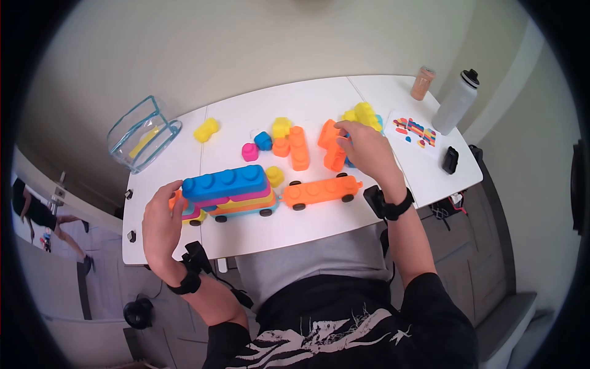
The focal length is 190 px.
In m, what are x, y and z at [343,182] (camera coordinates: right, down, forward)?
(0.110, -0.013, 0.458)

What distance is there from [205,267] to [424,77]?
35.79 inches

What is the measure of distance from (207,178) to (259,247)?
0.746 ft

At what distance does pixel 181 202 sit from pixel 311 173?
0.335 meters

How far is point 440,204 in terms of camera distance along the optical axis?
3.525 ft

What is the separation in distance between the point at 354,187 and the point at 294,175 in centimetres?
16.5

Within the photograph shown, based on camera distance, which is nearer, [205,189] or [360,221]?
[205,189]

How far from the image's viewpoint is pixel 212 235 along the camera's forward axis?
0.456 m

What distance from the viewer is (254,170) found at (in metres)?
0.328

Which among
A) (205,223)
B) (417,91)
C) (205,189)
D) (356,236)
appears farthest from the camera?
(417,91)

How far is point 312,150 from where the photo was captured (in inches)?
21.04

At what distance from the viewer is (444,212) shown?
104.6 cm

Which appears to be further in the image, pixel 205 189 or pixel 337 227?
pixel 337 227

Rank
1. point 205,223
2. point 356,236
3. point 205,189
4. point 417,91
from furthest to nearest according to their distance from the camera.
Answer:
point 417,91 > point 356,236 > point 205,223 > point 205,189

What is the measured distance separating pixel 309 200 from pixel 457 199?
3.907 feet

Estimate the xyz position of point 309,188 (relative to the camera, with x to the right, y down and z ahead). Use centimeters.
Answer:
(2.5, 0.3, 44.7)

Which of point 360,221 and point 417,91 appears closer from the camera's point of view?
point 360,221

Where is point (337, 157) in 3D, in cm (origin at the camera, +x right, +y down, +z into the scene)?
(9.6, -7.6, 46.1)

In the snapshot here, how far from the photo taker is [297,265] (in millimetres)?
469

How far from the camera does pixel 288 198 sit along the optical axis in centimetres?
44.8

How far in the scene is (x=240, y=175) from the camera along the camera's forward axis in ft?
1.074

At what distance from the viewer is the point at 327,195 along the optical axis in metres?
0.451

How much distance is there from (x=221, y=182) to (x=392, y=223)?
1.081 ft
